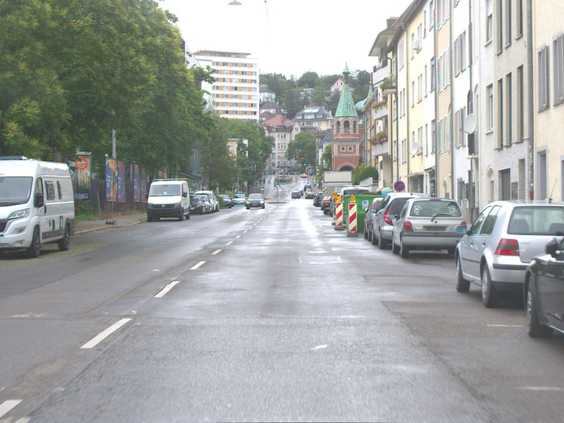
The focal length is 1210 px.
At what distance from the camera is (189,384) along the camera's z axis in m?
9.54

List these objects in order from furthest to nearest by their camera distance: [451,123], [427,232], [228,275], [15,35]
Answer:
[451,123]
[15,35]
[427,232]
[228,275]

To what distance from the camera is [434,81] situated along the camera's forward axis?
232 ft

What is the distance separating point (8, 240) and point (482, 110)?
24350mm

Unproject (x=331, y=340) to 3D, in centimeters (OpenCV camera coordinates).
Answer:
(50, 130, 1224)

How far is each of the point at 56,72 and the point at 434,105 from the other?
124 ft

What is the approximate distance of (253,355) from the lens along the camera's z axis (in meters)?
11.1

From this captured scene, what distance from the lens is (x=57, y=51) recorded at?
3539 centimetres

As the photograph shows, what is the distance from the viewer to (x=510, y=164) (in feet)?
135

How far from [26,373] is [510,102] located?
33.7 metres

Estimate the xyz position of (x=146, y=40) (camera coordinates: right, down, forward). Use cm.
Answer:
(-443, -556, 3965)

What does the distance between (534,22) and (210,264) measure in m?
16.8

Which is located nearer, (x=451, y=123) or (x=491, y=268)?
(x=491, y=268)

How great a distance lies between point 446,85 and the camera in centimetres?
6414

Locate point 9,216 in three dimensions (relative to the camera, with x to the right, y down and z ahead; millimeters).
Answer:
(-6533, 127, 29082)

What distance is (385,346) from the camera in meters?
11.8

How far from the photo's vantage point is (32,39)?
34.0 metres

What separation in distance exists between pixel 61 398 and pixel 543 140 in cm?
2898

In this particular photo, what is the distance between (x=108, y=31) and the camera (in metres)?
39.5

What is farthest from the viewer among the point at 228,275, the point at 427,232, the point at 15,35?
the point at 15,35

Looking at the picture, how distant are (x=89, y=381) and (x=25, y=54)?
82.6ft

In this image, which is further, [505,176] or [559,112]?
[505,176]

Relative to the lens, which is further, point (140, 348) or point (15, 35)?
point (15, 35)
